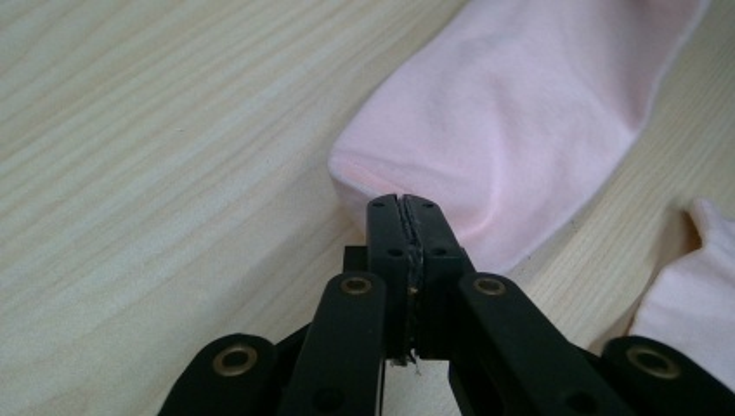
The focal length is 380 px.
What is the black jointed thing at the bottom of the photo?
It is a gripper.
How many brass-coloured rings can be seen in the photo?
There are four brass-coloured rings.
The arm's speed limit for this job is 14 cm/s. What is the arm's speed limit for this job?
14 cm/s
what's the real distance the sock at pixel (520, 111) to the spot at (73, 344)
Reply in plain English.
About 0.181 m.
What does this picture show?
A black gripper with its jaws closed is in front of pale pink, sock-like fabric on a light wood-grain surface.
